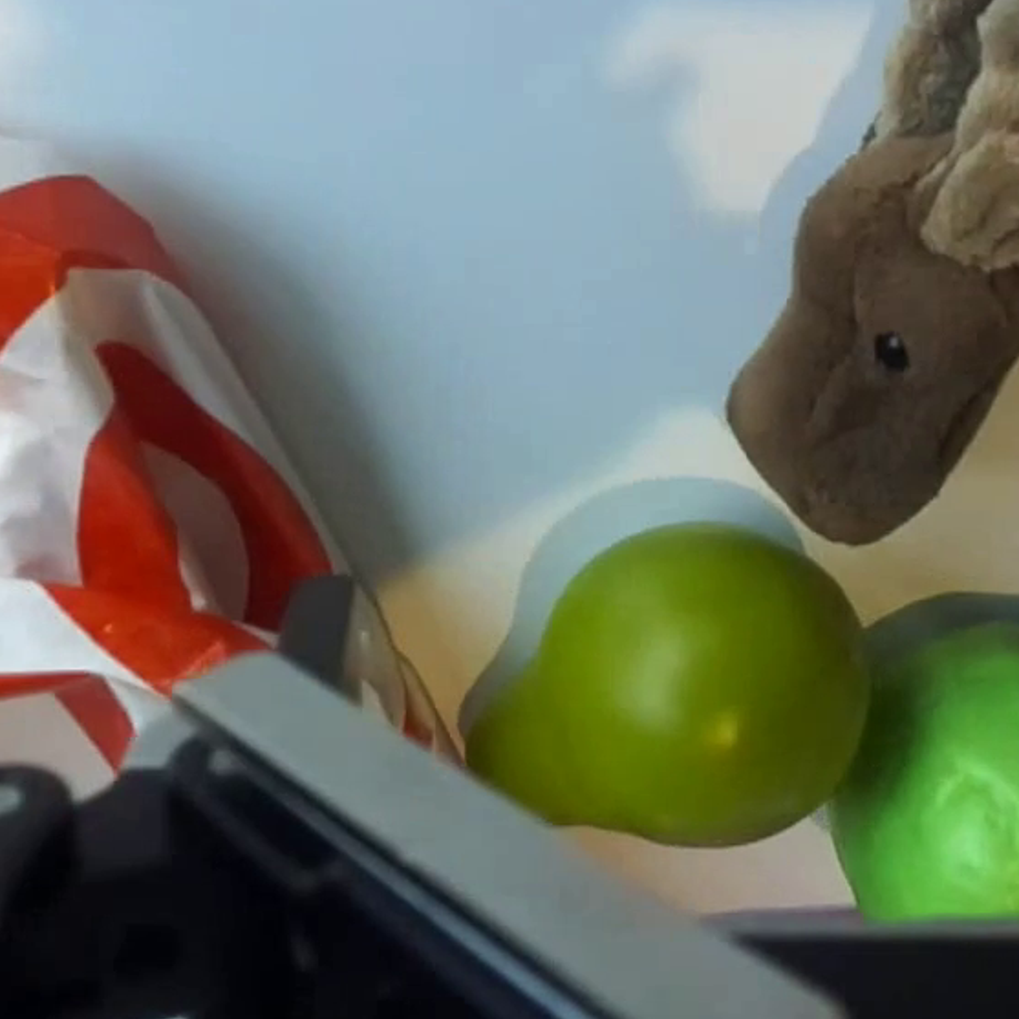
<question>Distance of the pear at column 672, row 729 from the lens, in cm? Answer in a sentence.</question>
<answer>Along the camera's viewing axis, the pear at column 672, row 729 is 24.1cm out.</answer>
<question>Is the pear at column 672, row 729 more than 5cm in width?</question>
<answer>yes</answer>
